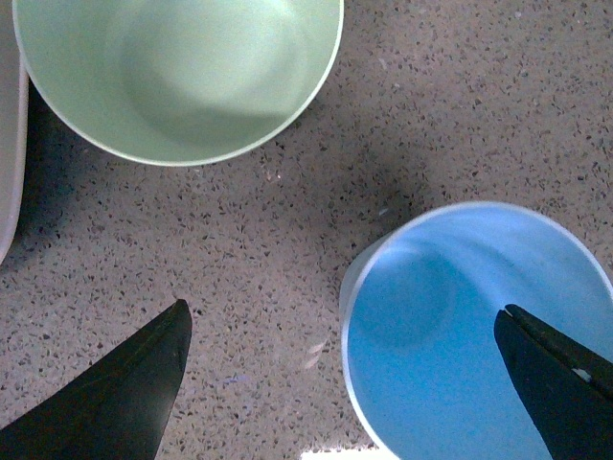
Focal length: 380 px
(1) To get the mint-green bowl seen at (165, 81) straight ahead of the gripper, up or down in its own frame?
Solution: up
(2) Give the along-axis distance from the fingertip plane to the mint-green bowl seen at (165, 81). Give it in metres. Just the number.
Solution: 0.112
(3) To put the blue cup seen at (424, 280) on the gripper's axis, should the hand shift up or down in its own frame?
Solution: down
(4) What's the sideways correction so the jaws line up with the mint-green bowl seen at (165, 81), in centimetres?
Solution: left: 7.4
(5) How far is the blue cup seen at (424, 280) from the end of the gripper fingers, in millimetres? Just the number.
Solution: 93
